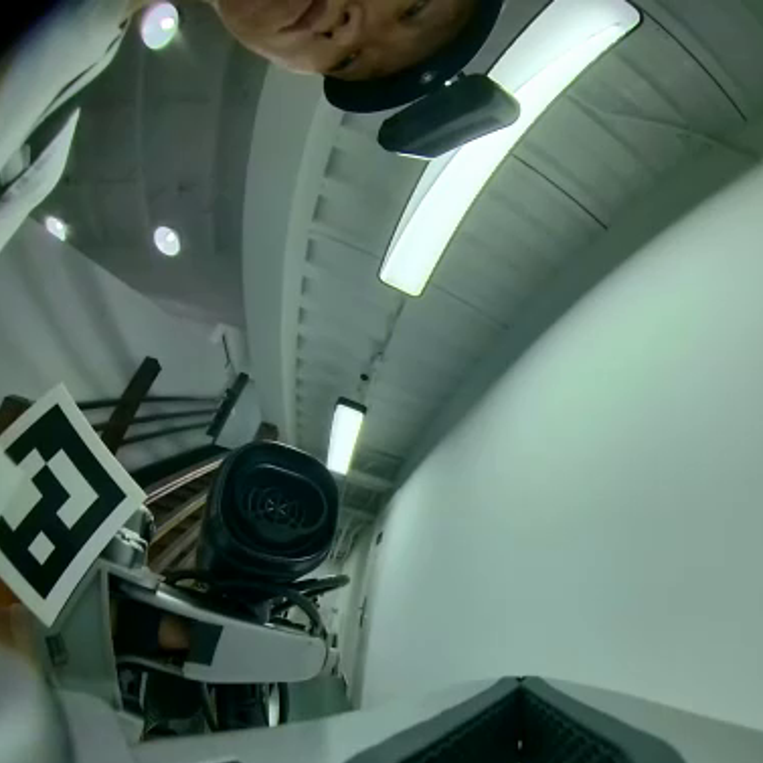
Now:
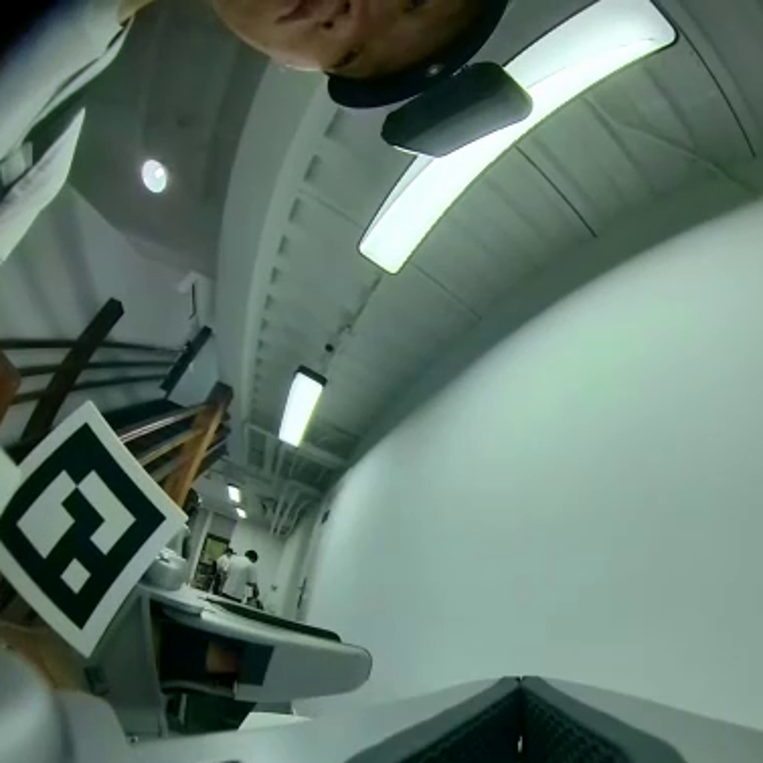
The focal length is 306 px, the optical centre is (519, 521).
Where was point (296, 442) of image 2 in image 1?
[344, 470]
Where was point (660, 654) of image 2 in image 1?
[736, 639]
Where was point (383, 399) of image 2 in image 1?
[422, 420]
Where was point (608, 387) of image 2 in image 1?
[647, 375]
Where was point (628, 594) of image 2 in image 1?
[696, 580]
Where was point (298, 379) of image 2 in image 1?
[339, 410]
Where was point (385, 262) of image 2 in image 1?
[406, 286]
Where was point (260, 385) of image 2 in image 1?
[303, 421]
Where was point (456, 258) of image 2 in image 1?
[473, 272]
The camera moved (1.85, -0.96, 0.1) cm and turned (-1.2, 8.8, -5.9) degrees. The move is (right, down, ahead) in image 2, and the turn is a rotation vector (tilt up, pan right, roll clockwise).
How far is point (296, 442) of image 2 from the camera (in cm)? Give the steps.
Match in image 1: (344, 470)
Lens distortion: too large to triangulate
Depth ≈ 224.3 cm
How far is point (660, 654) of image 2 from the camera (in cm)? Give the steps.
Match in image 1: (736, 639)
Lens distortion: too large to triangulate
Depth ≈ 38.9 cm
